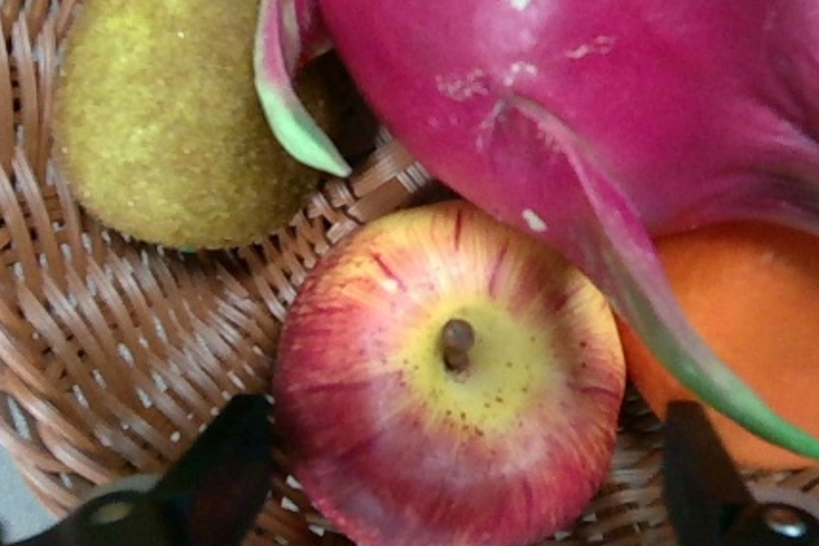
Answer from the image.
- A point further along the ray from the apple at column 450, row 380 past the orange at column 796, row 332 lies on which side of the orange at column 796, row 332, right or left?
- Right
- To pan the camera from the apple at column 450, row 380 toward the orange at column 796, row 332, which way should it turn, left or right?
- Right
